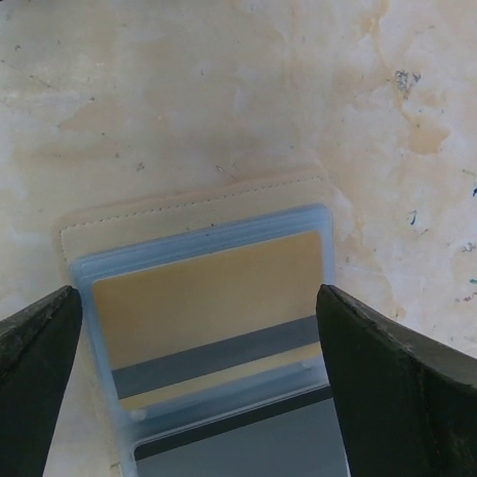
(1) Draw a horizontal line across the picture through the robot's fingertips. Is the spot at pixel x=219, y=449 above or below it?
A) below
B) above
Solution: A)
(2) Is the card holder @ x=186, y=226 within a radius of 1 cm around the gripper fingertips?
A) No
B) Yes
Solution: A)
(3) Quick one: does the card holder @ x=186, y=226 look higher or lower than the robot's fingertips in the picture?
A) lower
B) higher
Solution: B)
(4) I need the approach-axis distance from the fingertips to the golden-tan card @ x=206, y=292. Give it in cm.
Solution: 0.8 cm
